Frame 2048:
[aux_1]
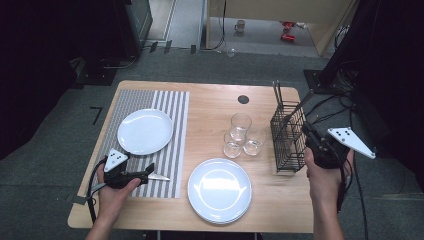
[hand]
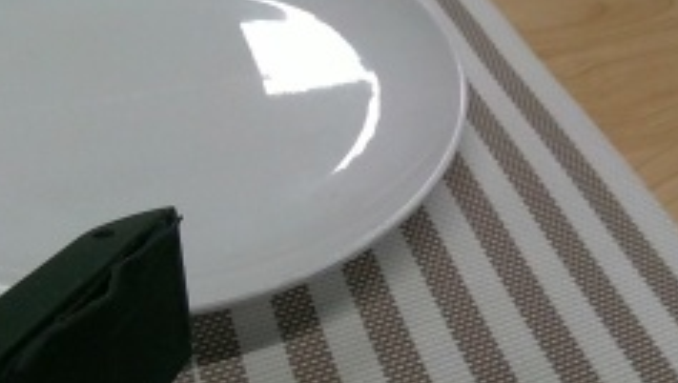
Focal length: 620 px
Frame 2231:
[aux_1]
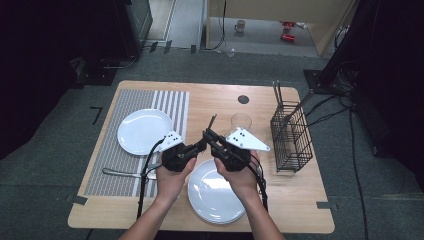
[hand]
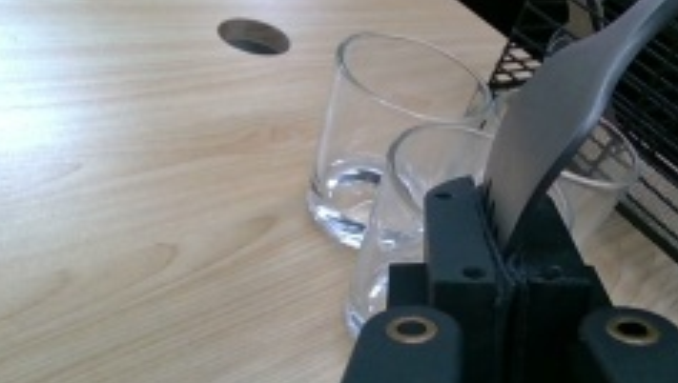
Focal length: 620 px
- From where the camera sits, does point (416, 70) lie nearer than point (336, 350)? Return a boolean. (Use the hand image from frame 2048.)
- false
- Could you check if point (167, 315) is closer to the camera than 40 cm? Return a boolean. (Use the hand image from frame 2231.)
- true
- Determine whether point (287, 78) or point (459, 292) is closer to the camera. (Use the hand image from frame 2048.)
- point (459, 292)
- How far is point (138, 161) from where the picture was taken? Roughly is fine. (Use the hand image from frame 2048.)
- ~21 cm
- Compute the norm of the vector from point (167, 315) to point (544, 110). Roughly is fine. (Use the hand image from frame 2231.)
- ~20 cm
